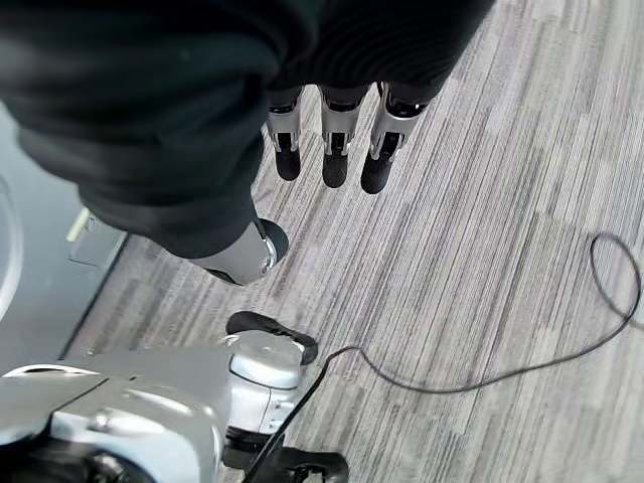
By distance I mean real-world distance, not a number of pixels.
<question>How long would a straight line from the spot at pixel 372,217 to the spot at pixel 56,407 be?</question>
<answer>about 59.3 cm</answer>
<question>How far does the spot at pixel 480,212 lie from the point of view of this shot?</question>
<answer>about 65.9 cm</answer>
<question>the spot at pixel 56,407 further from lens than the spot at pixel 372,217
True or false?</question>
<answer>false</answer>
